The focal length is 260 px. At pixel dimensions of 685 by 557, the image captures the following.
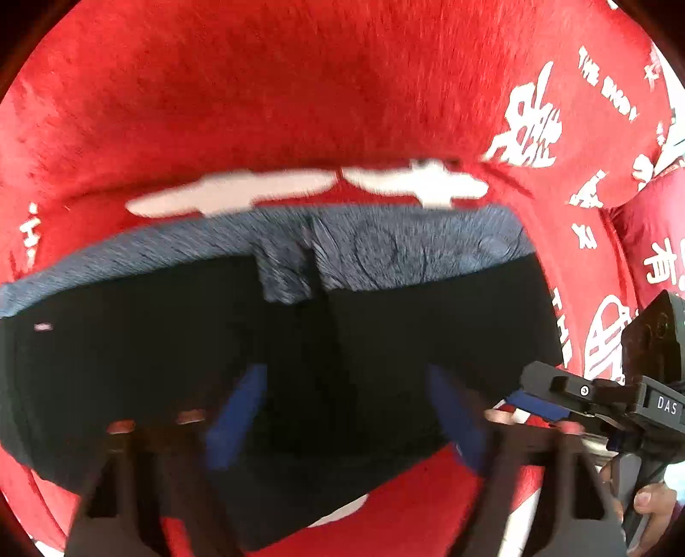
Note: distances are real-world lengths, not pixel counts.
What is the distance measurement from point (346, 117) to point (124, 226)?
204mm

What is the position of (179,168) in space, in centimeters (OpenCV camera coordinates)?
(-13.5, -9.8, 16.7)

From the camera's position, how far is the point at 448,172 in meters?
0.247

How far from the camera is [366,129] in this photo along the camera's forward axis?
183mm

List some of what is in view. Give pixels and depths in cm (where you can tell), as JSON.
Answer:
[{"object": "red plush blanket", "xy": [300, 86]}, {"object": "grey-blue waistband", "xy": [386, 249], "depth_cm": 17.0}]

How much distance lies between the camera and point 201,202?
0.178 metres

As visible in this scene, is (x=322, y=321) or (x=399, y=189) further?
(x=399, y=189)

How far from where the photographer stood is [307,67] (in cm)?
13.0

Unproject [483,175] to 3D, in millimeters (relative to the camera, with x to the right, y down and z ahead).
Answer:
(169, -136, 263)

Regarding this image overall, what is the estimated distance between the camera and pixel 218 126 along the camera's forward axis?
153 millimetres

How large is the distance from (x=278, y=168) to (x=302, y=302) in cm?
11.8

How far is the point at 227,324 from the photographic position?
0.139 meters

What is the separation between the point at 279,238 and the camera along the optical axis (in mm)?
157

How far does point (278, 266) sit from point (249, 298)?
25 millimetres

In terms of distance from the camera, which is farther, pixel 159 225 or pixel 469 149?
pixel 469 149

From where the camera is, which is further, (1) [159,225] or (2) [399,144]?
(2) [399,144]

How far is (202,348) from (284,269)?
0.068 metres

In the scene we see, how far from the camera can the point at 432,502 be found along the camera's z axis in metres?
0.154
